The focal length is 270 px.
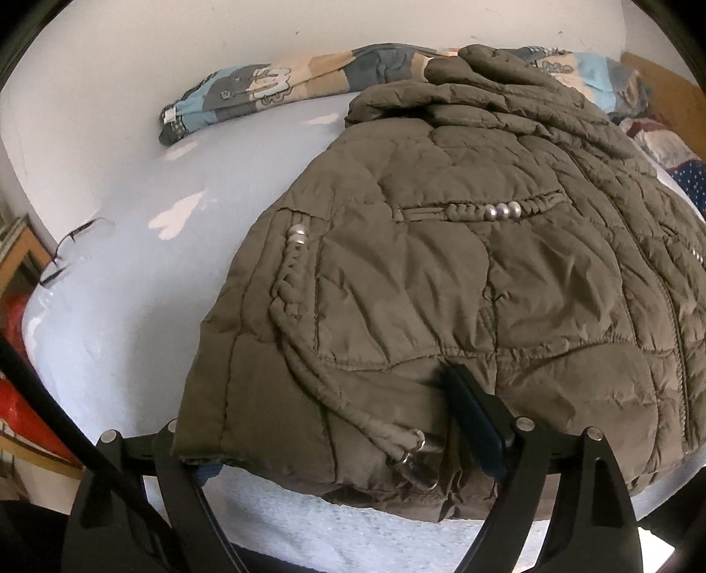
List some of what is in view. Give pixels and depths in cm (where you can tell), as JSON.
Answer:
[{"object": "white wall", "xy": [110, 66]}, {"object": "pale blue fleece-covered bed", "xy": [132, 308], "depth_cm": 18.8}, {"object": "pale blue blanket", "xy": [132, 286], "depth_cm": 20.7}]

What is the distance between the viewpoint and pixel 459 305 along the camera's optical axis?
0.368ft

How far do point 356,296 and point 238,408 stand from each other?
0.217ft

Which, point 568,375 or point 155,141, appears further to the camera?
point 155,141

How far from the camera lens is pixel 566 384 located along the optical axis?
0.266ft

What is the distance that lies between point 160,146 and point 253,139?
54.8cm

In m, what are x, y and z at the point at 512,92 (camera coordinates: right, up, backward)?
(0.192, 0.241, -0.212)

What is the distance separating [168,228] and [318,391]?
28.8 centimetres

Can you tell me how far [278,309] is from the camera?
10.9 cm

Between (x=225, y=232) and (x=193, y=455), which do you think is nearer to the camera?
(x=193, y=455)

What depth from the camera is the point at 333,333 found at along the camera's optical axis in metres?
0.11

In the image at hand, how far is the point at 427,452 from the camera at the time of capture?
0.08m

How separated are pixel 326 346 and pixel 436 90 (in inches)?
11.84

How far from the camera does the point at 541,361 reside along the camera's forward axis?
91mm

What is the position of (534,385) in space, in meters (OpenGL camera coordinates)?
(0.073, -0.036, -0.087)

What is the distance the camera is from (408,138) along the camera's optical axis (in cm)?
21.3

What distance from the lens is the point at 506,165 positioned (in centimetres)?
16.9
